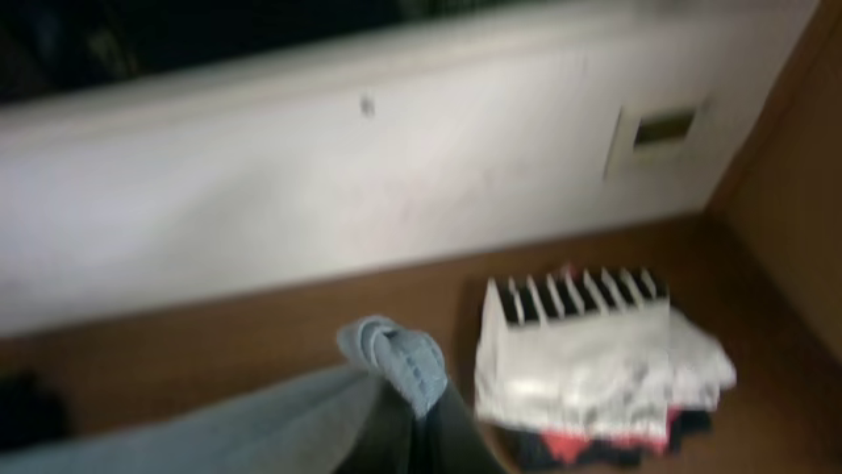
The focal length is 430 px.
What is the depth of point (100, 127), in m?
0.510
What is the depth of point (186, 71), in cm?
51.0
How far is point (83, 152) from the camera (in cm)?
53.3
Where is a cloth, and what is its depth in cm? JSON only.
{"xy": [595, 357], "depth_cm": 57.3}
